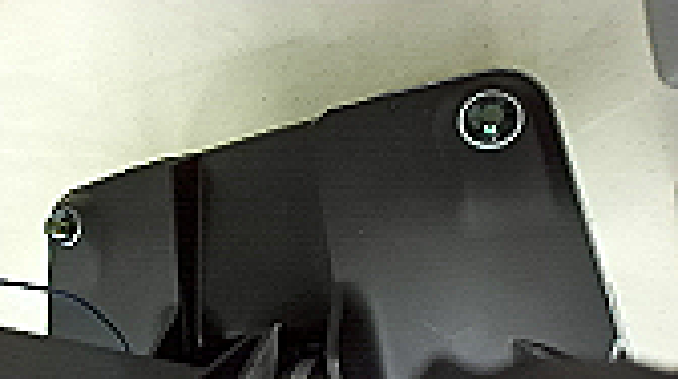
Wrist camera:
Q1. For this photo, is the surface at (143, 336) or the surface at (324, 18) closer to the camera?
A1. The surface at (143, 336)

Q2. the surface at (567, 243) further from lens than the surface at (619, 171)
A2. No

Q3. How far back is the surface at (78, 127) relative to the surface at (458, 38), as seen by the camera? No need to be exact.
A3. 249mm

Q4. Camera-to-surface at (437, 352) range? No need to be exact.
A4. 325mm

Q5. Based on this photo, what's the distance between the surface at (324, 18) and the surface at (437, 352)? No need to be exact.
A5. 596mm

